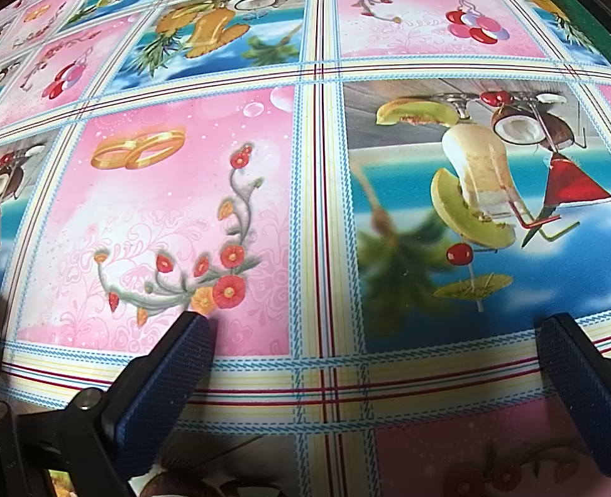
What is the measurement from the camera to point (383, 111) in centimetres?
16.0

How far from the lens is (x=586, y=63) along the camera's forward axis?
16.7 centimetres

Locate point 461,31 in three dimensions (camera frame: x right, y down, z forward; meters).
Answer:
(0.090, -0.129, 0.191)

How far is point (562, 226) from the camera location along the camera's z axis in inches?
4.70

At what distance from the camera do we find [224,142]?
0.533 feet

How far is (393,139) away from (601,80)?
142mm

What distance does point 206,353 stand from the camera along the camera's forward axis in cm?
11.3

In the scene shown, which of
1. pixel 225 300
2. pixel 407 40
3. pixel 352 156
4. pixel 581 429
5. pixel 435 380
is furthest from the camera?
pixel 407 40

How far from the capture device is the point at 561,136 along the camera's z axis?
0.14 m

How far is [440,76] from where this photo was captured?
169mm

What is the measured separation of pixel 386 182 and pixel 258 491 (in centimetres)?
11.4

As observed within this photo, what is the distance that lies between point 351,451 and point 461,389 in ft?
0.12

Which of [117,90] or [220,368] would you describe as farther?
[117,90]

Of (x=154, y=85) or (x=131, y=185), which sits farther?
(x=154, y=85)

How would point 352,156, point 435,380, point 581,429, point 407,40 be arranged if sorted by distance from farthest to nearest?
point 407,40
point 352,156
point 435,380
point 581,429

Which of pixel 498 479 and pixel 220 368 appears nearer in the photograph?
pixel 498 479

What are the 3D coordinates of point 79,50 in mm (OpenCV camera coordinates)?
(-195, -152, 249)

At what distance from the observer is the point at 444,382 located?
102 mm

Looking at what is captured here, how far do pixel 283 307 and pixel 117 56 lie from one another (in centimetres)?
22.2

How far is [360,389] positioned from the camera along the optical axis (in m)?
0.10

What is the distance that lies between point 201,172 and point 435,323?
0.11 m

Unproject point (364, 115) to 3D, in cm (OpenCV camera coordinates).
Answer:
(2.5, -5.8, 16.0)

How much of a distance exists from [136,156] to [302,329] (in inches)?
4.51
